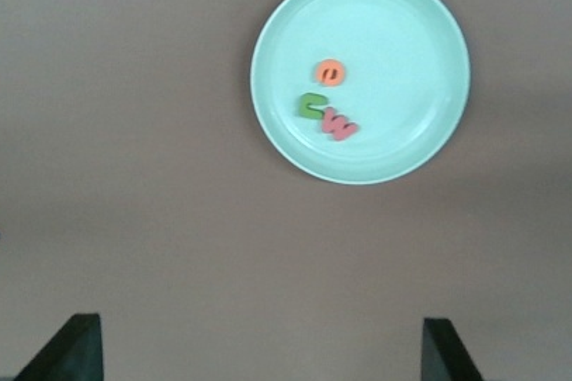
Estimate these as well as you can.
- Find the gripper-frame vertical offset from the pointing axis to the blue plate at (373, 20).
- Approximately 0.12 metres up.
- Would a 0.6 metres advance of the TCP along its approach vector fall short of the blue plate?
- no
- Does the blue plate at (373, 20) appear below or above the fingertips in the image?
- In the image, the blue plate at (373, 20) is above the fingertips.
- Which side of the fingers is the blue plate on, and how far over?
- For the blue plate: 0.08 metres to the right.
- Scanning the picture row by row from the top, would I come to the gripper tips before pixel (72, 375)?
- Yes.
